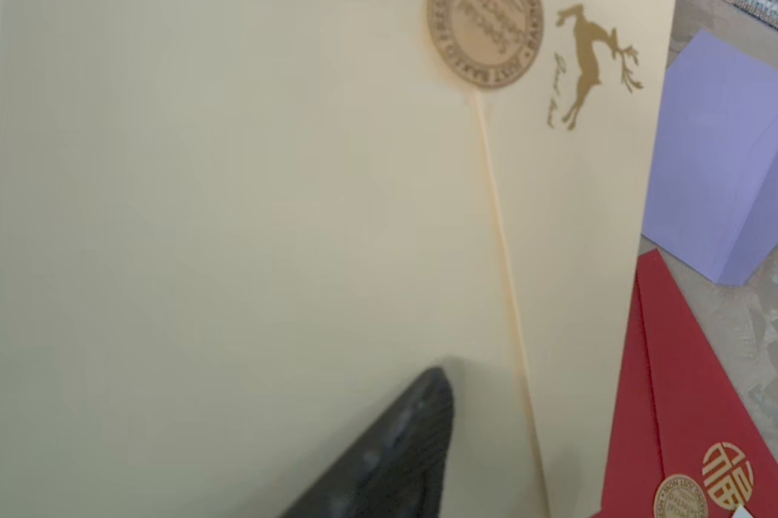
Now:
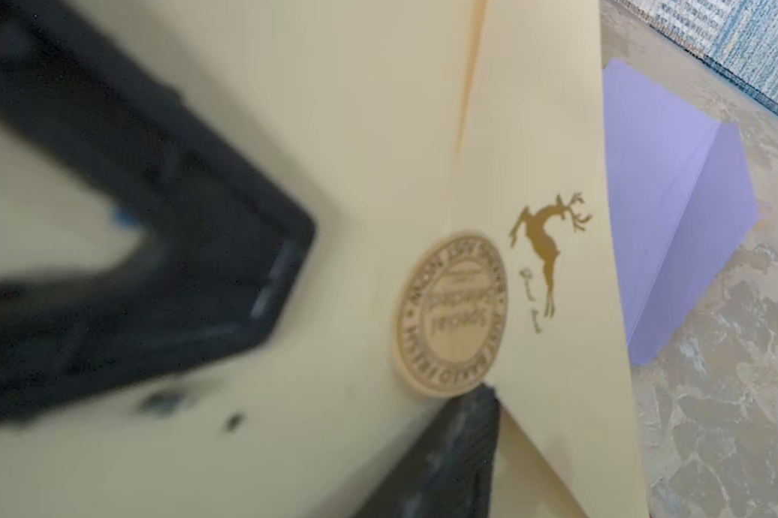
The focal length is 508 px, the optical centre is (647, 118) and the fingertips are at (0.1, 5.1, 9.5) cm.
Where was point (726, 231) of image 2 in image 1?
out of view
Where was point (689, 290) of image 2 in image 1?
[777, 225]
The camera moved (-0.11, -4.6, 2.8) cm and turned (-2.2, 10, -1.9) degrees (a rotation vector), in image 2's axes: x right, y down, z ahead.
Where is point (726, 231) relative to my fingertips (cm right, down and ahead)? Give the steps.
Same point in image 1: out of view, so can't triangulate
Depth by eye ≈ 34.6 cm
Right of the camera ≈ 5.4 cm
Down from the camera ≈ 7.2 cm
From the fingertips = (right, down, depth) − fingertips = (5.4, 7.2, 34.6) − (0.1, 5.1, 9.5) = (5.3, 2.1, 25.1) cm
Is that point where the fingertips would close? no
